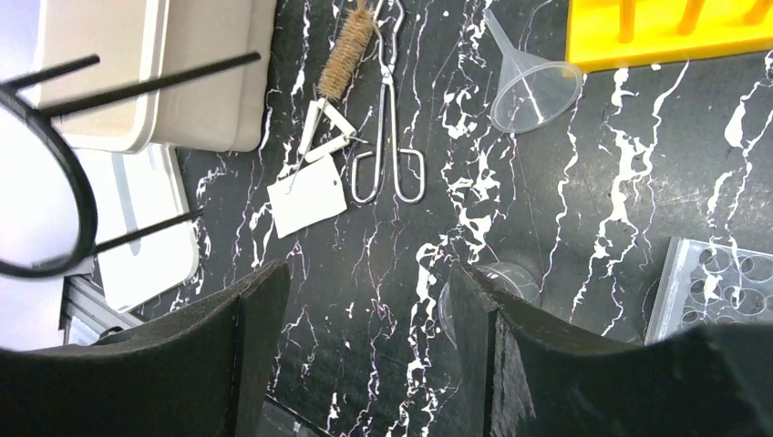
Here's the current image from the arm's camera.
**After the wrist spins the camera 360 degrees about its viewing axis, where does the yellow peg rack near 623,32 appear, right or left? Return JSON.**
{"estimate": "right"}

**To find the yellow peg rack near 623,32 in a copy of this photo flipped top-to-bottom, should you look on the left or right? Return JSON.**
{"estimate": "right"}

